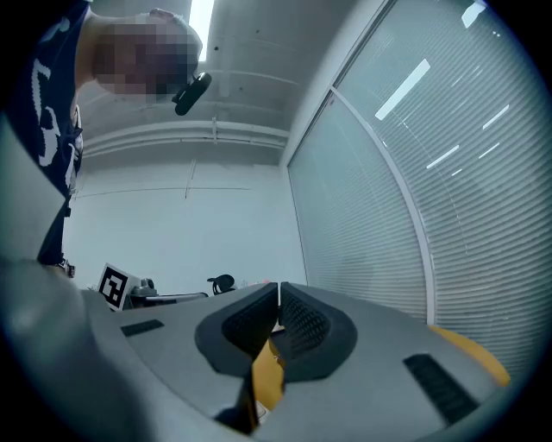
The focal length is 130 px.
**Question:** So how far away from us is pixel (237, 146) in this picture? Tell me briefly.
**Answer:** Somewhere near 2.07 m.

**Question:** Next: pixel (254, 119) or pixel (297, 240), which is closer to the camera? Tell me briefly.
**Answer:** Pixel (297, 240), it seems.

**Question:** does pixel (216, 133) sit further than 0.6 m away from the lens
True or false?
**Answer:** true

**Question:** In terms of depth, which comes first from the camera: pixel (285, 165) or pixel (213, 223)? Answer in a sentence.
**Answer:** Pixel (213, 223) is closer.

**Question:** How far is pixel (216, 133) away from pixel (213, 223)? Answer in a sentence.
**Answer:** The distance is about 1.19 m.

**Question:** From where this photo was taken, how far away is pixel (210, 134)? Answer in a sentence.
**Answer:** I'd estimate 1.46 m.

